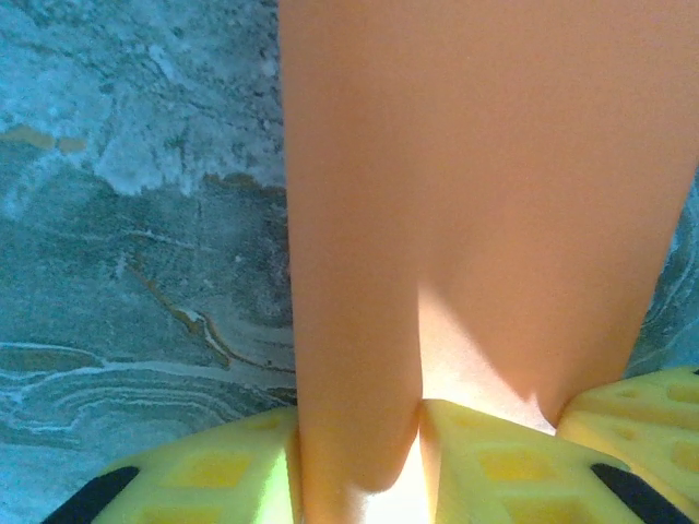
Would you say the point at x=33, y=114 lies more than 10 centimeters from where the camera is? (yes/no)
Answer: No
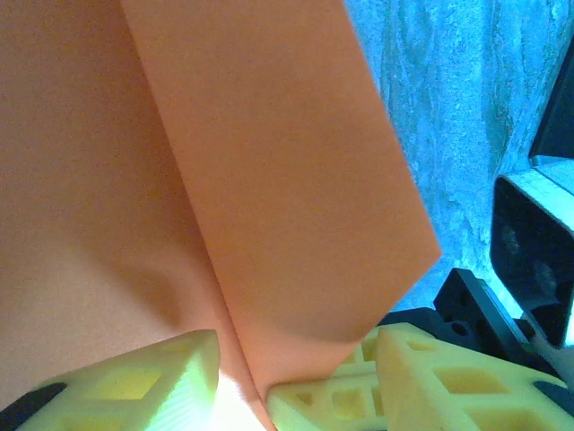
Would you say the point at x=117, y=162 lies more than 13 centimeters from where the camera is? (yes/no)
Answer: No
